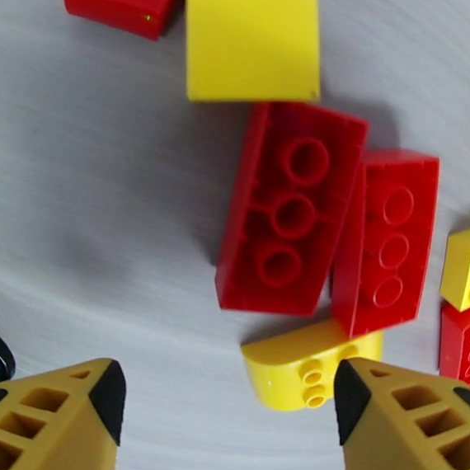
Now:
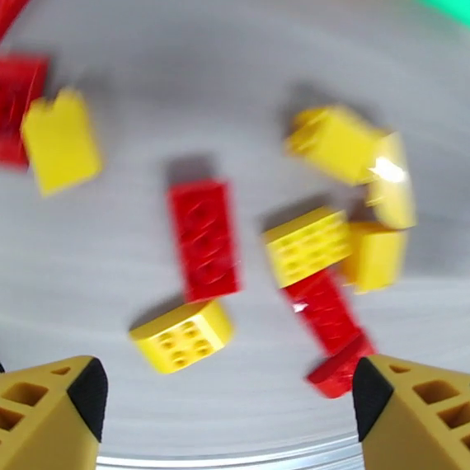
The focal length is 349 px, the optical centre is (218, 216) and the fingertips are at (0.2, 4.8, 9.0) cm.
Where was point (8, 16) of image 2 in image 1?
out of view
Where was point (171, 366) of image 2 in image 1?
[297, 402]
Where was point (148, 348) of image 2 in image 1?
[271, 375]
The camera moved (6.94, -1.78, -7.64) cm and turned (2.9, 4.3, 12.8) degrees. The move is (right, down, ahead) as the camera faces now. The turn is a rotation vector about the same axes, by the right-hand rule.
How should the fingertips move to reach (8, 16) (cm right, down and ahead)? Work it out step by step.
Match in image 1: out of view, so can't triangulate
Estimated depth ≈ 13.8 cm
Right of the camera ≈ -11.7 cm
Down from the camera ≈ -11.1 cm
Offset = (right, down, depth) - fingertips = (-11.7, -11.1, 13.8) - (0.2, 4.8, 9.0) = (-11.9, -15.9, 4.8) cm
Between the fingers? no
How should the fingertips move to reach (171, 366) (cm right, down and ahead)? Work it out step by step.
Match in image 1: (297, 402)
Lens distortion: too large to triangulate
Estimated depth ≈ 19.7 cm
Right of the camera ≈ -2.9 cm
Down from the camera ≈ 9.2 cm
Offset = (right, down, depth) - fingertips = (-2.9, 9.2, 19.7) - (0.2, 4.8, 9.0) = (-3.1, 4.4, 10.7) cm
Between the fingers? no
